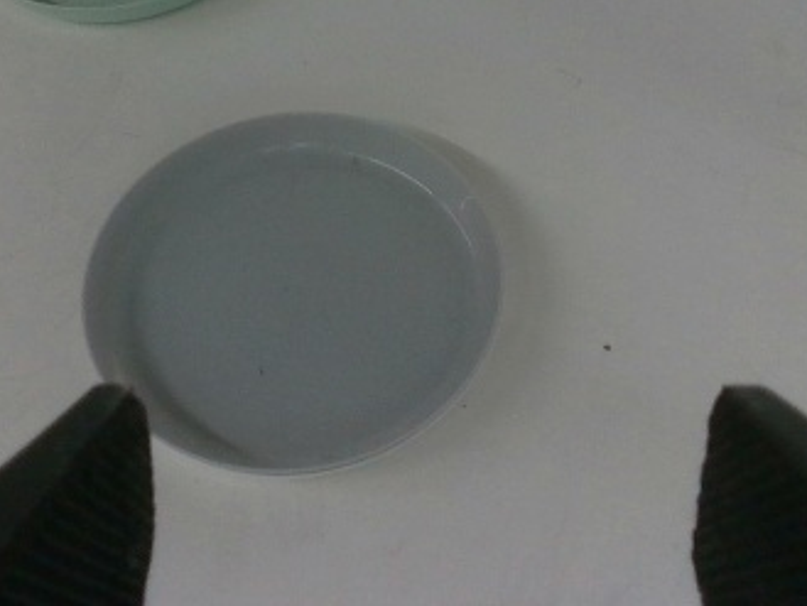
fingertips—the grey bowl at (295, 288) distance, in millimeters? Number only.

385

